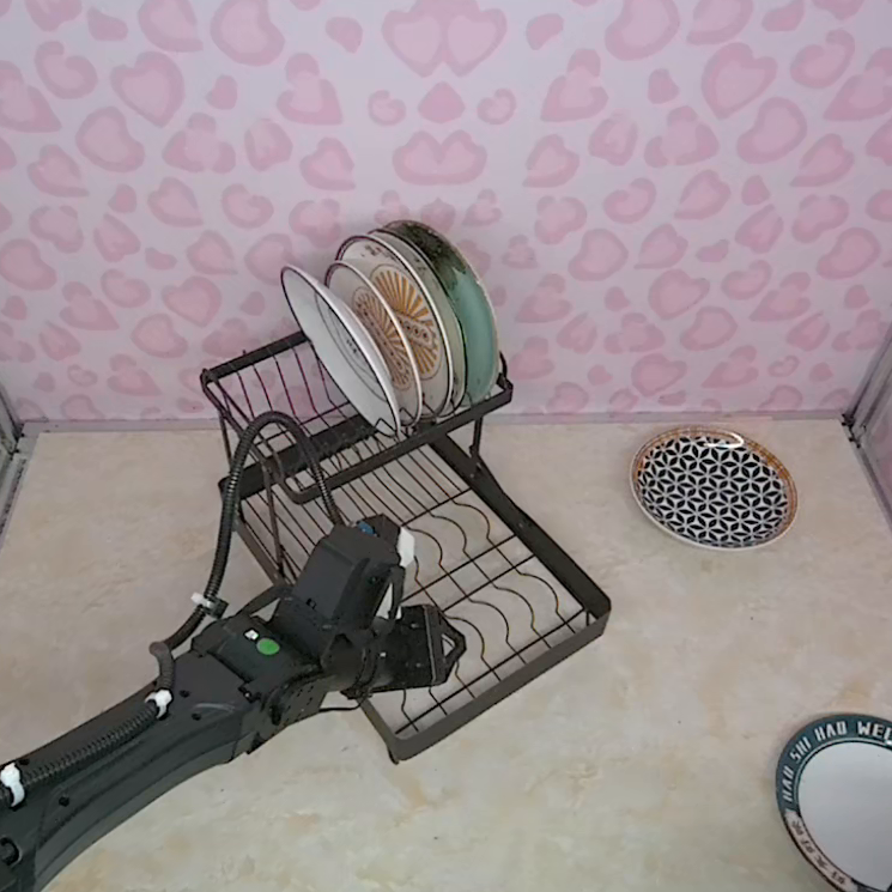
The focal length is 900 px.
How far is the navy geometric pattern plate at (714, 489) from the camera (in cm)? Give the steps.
True span ~ 20.3 cm
Edge pixels: (631, 489), (798, 489)
Span in the image = 798 - 631 = 167 px
Distance from the camera = focal length * true span / span in the image = 900 * 20.3 / 167 = 109.4 cm
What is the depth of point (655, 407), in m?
1.26
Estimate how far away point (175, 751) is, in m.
0.52
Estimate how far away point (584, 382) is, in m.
1.22
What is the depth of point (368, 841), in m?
0.88
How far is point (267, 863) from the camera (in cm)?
86.2
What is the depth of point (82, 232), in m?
1.04
